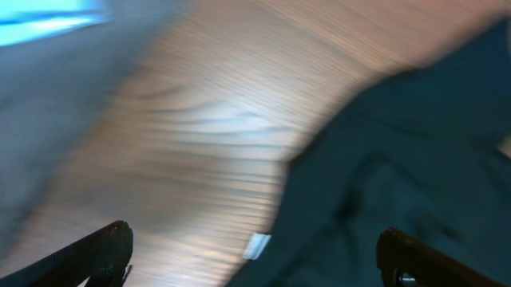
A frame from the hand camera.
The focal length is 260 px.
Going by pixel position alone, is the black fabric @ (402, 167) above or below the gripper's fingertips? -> In the image, the black fabric @ (402, 167) is above the gripper's fingertips.
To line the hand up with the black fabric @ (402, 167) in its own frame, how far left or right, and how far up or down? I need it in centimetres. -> The in-plane displacement from the gripper axis to the black fabric @ (402, 167) amounts to 16.0 cm to the right and 7.6 cm down.
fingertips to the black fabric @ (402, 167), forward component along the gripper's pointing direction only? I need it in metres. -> I'd say 0.172 m.
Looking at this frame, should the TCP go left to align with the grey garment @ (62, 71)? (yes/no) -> yes
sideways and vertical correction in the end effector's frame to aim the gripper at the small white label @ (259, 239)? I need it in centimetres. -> Move 0.3 cm to the right and 11.5 cm down.
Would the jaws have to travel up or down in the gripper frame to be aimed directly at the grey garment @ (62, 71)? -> To aim directly at the grey garment @ (62, 71), the end effector must shift, in its own frame, up.
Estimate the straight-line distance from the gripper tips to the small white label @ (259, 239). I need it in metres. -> Looks like 0.158 m.
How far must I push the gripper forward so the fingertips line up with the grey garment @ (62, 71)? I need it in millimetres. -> Something like 118 mm.
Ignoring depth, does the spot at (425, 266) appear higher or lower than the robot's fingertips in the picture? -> The spot at (425, 266) is lower in the picture.
